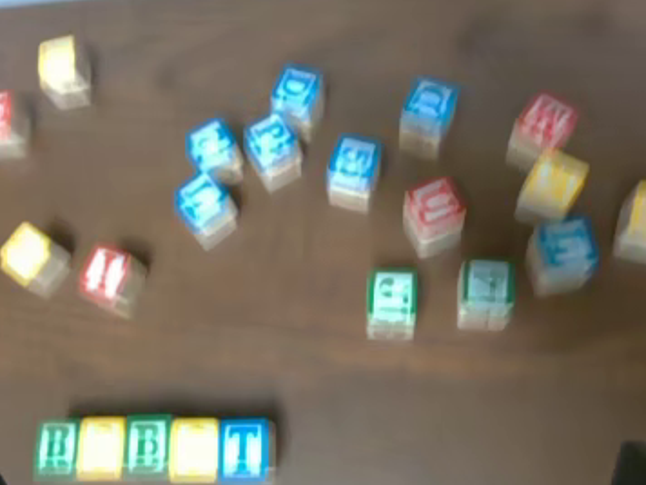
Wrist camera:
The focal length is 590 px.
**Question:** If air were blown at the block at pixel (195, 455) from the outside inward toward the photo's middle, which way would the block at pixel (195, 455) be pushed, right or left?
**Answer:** Right.

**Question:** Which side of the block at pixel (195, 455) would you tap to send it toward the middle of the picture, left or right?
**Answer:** Left.

